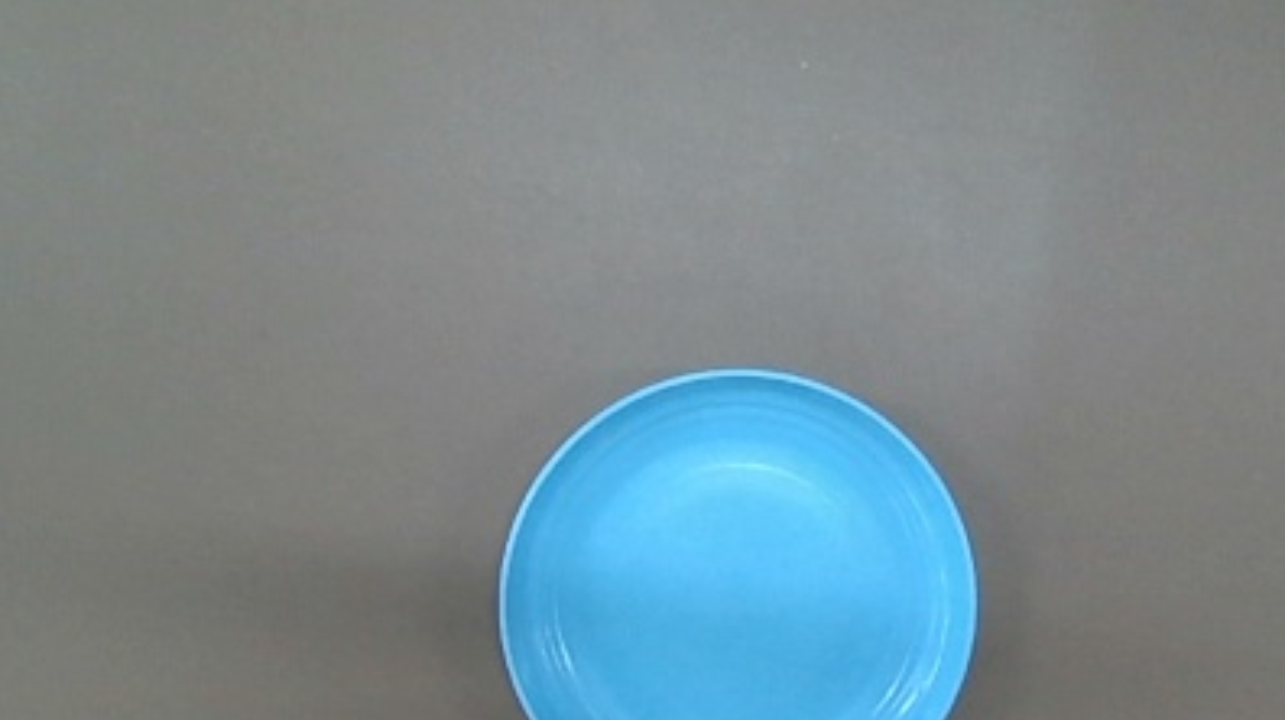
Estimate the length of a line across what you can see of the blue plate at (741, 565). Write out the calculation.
Real size ≈ 19.6 cm
Edges: (501, 603), (975, 603)
Size in the image = 975 - 501 = 474 px
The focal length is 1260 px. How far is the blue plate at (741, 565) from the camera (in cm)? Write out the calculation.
Depth = focal length * real size / size in the image = 1260 * 19.6 / 474 = 52.1 cm
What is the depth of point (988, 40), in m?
0.513
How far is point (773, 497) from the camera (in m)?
0.533
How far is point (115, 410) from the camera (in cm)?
53.4
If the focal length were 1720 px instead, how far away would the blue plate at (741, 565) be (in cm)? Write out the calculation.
Depth = focal length * real size / size in the image = 1720 * 19.6 / 474 = 71.1 cm
